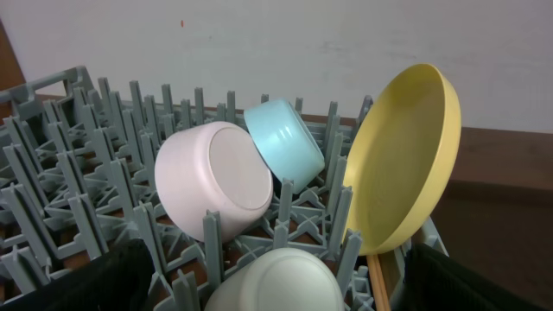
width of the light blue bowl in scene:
5.5 centimetres.
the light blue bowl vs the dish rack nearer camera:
The light blue bowl.
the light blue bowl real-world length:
10.0 centimetres.
